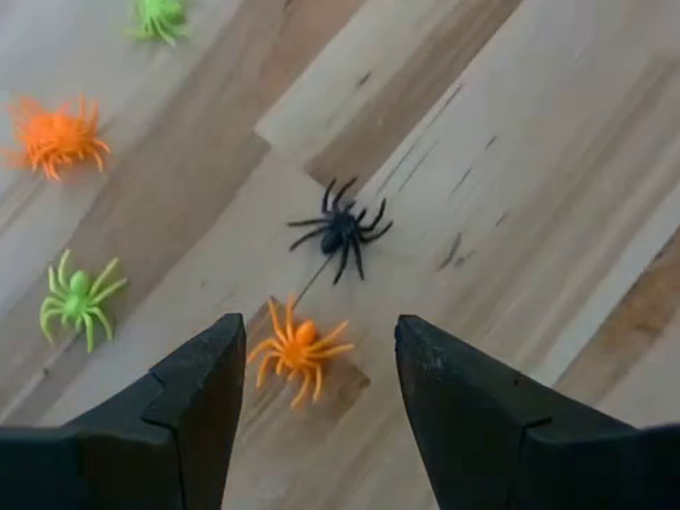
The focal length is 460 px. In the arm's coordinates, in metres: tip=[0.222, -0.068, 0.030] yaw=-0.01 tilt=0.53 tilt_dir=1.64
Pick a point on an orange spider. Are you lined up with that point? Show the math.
Orange spider: pixel (299, 349)
Spot straight below the gripper: (320, 339)
Error right in the picture ≈ -0.007 m
Error up in the picture ≈ -0.003 m
Picture right, in the arm's axes = (cos(yaw), sin(yaw)) = (cos(-0.01), sin(-0.01)) = (1.000, -0.010)
Picture up, in the arm's axes = (-sin(yaw), cos(yaw)) = (0.010, 1.000)
Move = error right · picture right + error up · picture up = -0.007 · (1.000, -0.010) + (-0.003) · (0.010, 1.000) = (-0.007, -0.003) m
Target = tip + move = (0.222, -0.068) + (-0.007, -0.003) = (0.215, -0.071) m
Length of the move = √((-0.007)² + (-0.003)²) = 0.008 m
Lined up (within 0.02 m)? 0.008 < 0.02, so yes
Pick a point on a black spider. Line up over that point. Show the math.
Black spider: pixel (340, 233)
Spot straight below the gripper: (320, 339)
Error right in the picture ≈ 0.007 m
Error up in the picture ≈ 0.036 m
Picture right, in the arm's axes = (cos(yaw), sin(yaw)) = (cos(-0.01), sin(-0.01)) = (1.000, -0.010)
Picture up, in the arm's axes = (-sin(yaw), cos(yaw)) = (0.010, 1.000)
Move = error right · picture right + error up · picture up = 0.007 · (1.000, -0.010) + 0.036 · (0.010, 1.000) = (0.007, 0.036) m
Target = tip + move = (0.222, -0.068) + (0.007, 0.036) = (0.229, -0.032) m
Length of the move = √(0.007² + 0.036²) = 0.037 m
Already lined up (within 0.02 m)? 0.037 ≥ 0.02, so no
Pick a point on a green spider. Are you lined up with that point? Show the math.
Green spider: pixel (78, 299)
Spot straight below the gripper: (320, 339)
Error right in the picture ≈ -0.084 m
Error up in the picture ≈ 0.013 m
Picture right, in the arm's axes = (cos(yaw), sin(yaw)) = (cos(-0.01), sin(-0.01)) = (1.000, -0.010)
Picture up, in the arm's axes = (-sin(yaw), cos(yaw)) = (0.010, 1.000)
Move = error right · picture right + error up · picture up = -0.084 · (1.000, -0.010) + 0.013 · (0.010, 1.000) = (-0.084, 0.014) m
Target = tip + move = (0.222, -0.068) + (-0.084, 0.014) = (0.138, -0.054) m
Length of the move = √((-0.084)² + 0.014²) = 0.085 m
Lined up (within 0.02 m)? 0.085 ≥ 0.02, so no
